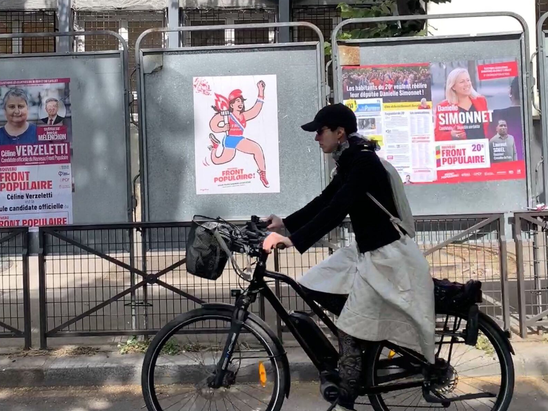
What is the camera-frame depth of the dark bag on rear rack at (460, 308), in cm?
426.2
